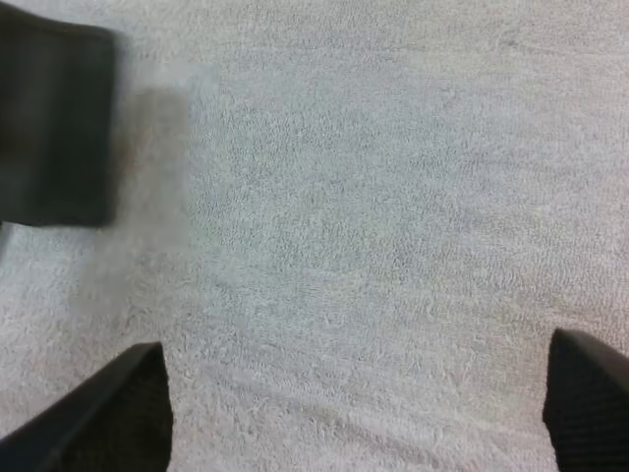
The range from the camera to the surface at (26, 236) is 480 mm.
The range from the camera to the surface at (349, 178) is 392 mm.
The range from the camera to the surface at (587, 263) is 328 mm.
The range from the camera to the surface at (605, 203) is 333 mm.
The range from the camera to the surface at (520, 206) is 349 mm.
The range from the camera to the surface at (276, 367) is 375 mm.
